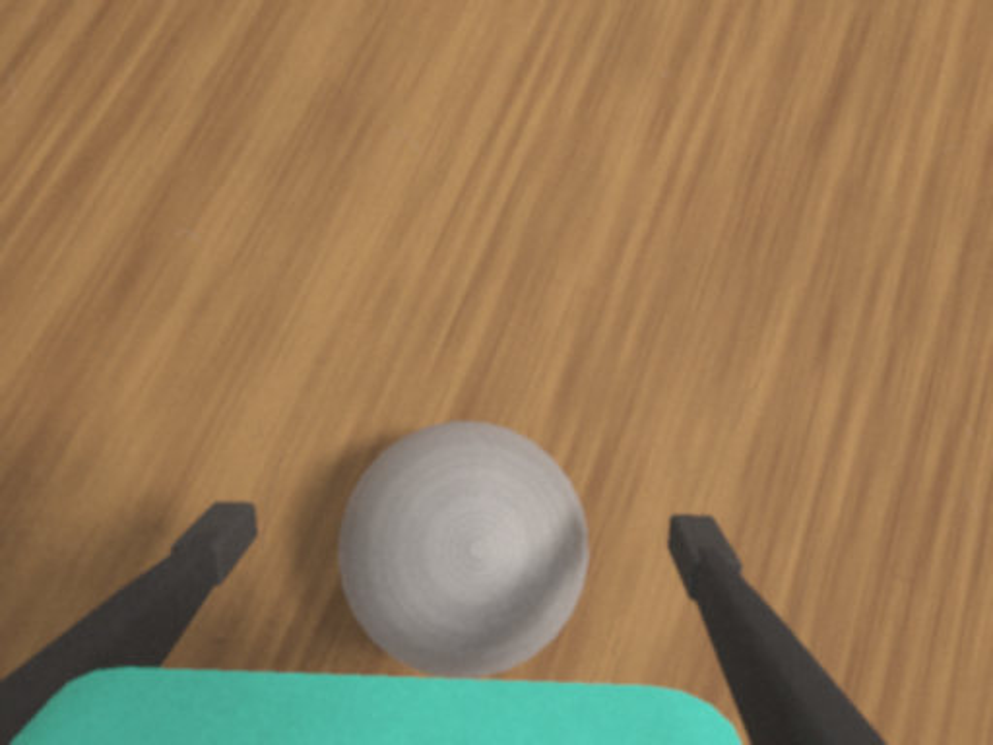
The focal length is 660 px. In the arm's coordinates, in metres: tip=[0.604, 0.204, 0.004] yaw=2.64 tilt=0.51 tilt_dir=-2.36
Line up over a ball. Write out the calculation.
Ball: at (462, 550)
Where the gripper would land: (456, 525)
Error right in the picture ≈ 0.001 m
Error up in the picture ≈ -0.006 m
Picture right, in the arm's axes = (cos(yaw), sin(yaw)) = (cos(2.64), sin(2.64)) = (-0.877, 0.481)
Picture up, in the arm's axes = (-sin(yaw), cos(yaw)) = (-0.481, -0.877)
Move = error right × picture right + error up × picture up = 0.001 × (-0.877, 0.481) + (-0.006) × (-0.481, -0.877) = (0.002, 0.006) m
Goal = tip + move = (0.604, 0.204) + (0.002, 0.006) = (0.606, 0.210) m
Distance to move = √(0.002² + 0.006²) = 0.006 m
Already lined up (within 0.02 m)? 0.006 < 0.02, so yes
